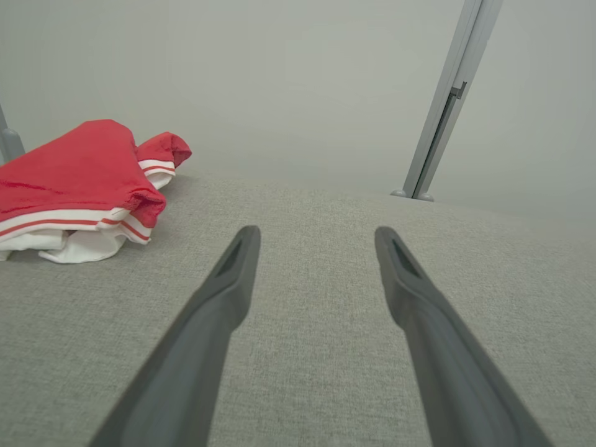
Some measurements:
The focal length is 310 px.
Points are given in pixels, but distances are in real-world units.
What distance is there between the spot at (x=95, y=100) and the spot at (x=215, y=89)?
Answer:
About 11.4in, straight-line.
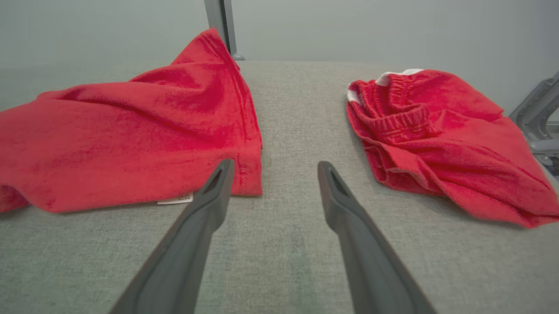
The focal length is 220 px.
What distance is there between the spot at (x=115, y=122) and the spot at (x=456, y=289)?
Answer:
About 11.2in, straight-line.
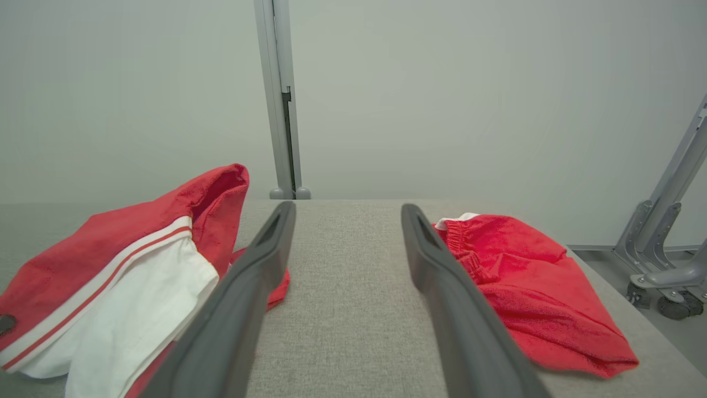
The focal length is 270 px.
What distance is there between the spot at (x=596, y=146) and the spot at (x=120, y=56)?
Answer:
About 44.9in, straight-line.
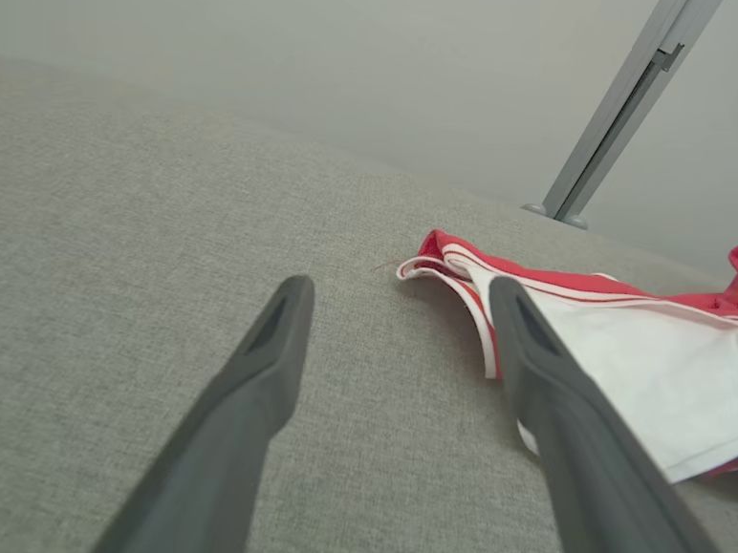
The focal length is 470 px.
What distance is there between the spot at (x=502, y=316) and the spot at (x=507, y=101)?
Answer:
About 23.0in, straight-line.
